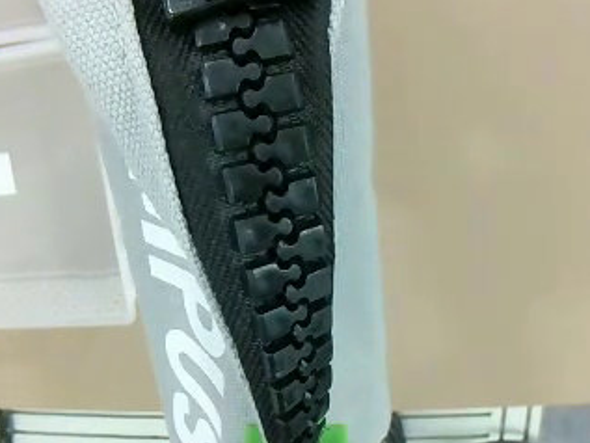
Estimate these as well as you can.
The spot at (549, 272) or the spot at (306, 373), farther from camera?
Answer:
The spot at (549, 272)
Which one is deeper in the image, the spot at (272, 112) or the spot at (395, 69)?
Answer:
The spot at (395, 69)
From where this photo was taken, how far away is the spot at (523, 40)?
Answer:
48.0 cm
